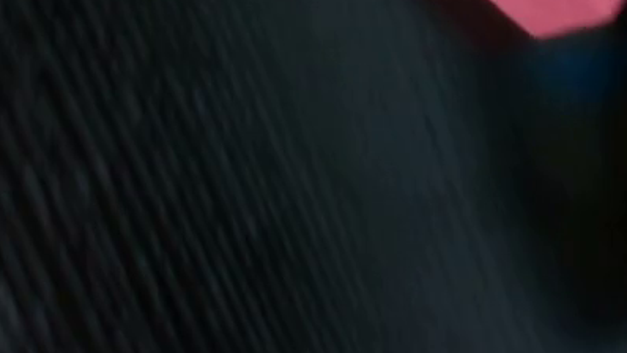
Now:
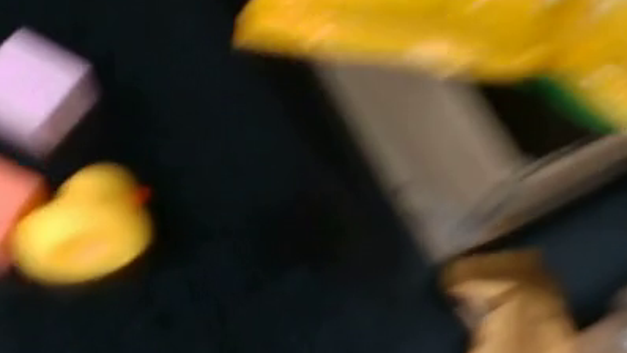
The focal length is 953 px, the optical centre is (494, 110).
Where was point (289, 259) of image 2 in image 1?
out of view
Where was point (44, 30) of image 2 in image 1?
out of view
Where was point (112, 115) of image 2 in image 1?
out of view
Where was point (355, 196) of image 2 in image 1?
out of view
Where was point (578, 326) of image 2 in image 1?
out of view
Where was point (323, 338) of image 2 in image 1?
out of view
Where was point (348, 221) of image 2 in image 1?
out of view
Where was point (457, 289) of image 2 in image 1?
out of view
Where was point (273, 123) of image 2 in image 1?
out of view
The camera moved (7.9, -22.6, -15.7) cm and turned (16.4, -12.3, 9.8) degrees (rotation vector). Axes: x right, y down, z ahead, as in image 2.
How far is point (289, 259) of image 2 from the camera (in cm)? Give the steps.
Same point in image 1: out of view, so can't triangulate
Depth ≈ 45.7 cm
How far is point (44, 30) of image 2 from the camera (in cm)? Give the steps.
Same point in image 1: out of view, so can't triangulate
Depth ≈ 46.3 cm
